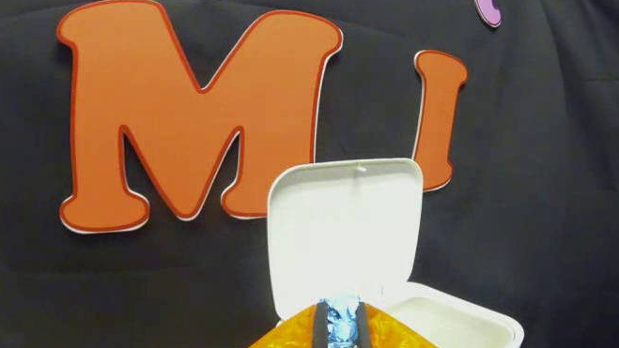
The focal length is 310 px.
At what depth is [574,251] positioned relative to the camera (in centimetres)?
49.8

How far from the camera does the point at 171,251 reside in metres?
0.329

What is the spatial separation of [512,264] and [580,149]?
37.4cm

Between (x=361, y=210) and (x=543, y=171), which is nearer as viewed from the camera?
(x=361, y=210)

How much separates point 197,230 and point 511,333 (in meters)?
0.370

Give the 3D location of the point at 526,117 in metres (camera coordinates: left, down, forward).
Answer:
(-0.526, -0.160, 0.585)

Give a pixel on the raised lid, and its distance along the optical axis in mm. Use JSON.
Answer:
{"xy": [345, 235], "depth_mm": 294}

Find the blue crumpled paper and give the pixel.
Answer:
(340, 325)

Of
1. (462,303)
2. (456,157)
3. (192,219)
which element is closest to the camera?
(462,303)

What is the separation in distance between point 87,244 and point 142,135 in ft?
0.531

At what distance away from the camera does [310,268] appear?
0.280 m

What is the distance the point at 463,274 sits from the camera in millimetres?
580

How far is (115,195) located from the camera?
11.15 inches

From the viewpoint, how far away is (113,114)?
10.56 inches

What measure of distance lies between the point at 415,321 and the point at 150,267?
34.5 centimetres

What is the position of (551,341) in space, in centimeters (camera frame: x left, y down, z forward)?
(-62.9, 51.8, 47.8)

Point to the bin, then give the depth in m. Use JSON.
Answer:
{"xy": [467, 334], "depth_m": 0.261}

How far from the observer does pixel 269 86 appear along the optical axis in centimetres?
34.5

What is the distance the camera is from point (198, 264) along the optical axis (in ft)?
1.142

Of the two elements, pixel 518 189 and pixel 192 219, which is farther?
pixel 518 189
